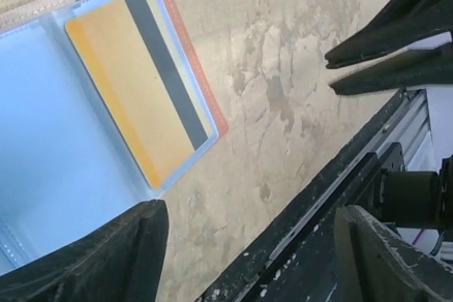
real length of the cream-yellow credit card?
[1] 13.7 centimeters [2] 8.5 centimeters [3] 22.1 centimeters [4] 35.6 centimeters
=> 2
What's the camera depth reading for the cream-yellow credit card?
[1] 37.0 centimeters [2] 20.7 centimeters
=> 2
